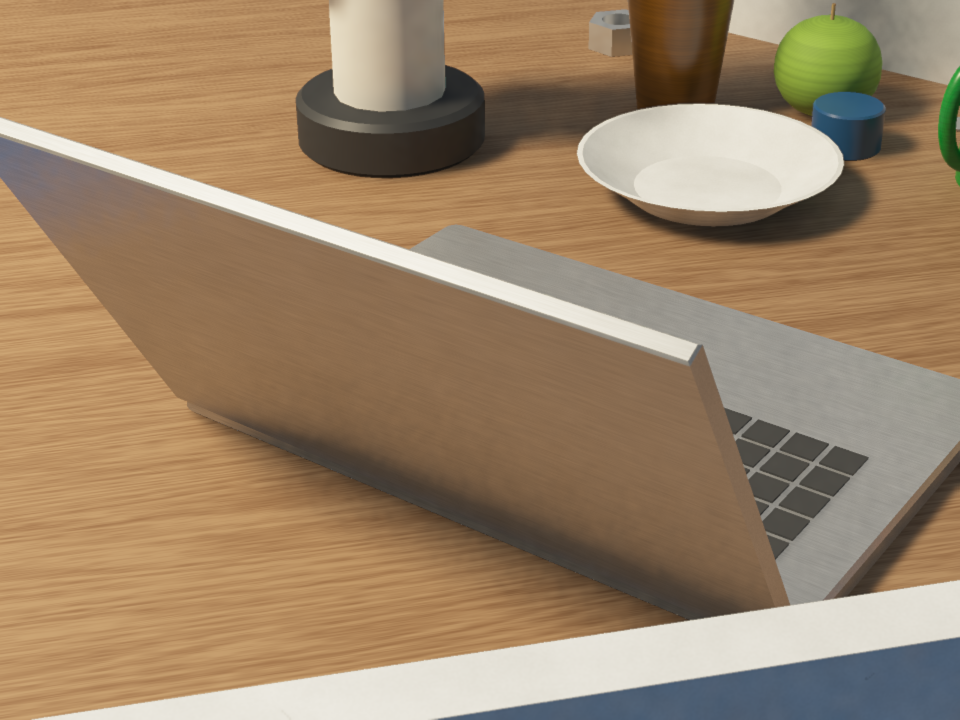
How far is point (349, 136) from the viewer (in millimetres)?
1018

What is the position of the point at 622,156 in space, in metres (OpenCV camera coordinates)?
(0.086, -0.123, 1.029)

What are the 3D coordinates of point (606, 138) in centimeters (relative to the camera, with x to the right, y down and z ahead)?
(7.7, -13.4, 103.1)

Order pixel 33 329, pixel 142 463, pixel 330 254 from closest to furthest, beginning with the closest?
pixel 330 254
pixel 142 463
pixel 33 329

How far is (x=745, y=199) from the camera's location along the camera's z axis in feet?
3.250

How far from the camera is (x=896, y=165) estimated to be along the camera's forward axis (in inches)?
40.93

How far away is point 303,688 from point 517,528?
305mm

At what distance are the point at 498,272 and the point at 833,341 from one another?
0.180 metres

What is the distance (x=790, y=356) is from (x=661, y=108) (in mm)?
287

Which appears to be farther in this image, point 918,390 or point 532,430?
point 918,390

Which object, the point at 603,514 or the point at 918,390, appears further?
the point at 918,390

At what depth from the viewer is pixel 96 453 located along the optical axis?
775mm

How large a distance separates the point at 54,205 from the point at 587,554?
25.1cm

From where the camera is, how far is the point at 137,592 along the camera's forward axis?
0.688m

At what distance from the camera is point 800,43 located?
1.074 meters

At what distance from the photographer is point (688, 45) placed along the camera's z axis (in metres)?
1.067

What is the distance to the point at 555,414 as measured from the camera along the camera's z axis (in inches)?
22.45

